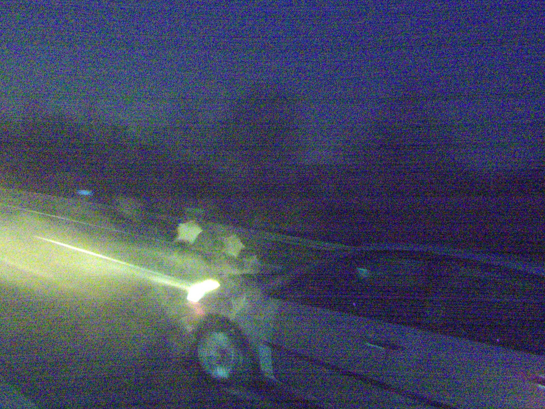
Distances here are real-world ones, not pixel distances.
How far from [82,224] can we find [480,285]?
54.0 ft

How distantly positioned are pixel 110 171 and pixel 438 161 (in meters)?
27.5

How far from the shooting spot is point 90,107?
33.1m

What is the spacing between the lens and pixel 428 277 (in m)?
2.19

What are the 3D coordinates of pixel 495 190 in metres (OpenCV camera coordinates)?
(10.92, -0.64, 16.43)

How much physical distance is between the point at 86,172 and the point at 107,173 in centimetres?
181

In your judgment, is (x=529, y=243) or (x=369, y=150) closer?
(x=529, y=243)

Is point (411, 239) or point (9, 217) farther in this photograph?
point (411, 239)

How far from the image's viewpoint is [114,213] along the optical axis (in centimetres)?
2105

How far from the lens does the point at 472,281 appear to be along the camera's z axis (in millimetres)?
2014

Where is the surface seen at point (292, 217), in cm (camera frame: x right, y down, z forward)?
(108, 69, 1789)

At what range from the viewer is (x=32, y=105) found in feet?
130

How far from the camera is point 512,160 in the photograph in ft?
65.8

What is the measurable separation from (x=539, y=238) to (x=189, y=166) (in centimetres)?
2159

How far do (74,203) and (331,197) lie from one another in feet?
55.5

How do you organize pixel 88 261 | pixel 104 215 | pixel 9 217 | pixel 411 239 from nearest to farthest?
pixel 88 261 < pixel 9 217 < pixel 411 239 < pixel 104 215

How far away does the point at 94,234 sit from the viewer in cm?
1177

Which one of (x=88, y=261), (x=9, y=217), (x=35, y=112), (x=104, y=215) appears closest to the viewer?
(x=88, y=261)

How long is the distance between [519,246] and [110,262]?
1677 centimetres

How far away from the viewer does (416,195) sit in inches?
711

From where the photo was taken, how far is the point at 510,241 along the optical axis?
51.0 feet

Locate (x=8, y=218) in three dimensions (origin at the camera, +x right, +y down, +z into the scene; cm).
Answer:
(-1043, 55, 1331)

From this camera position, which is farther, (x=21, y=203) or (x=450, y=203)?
(x=21, y=203)
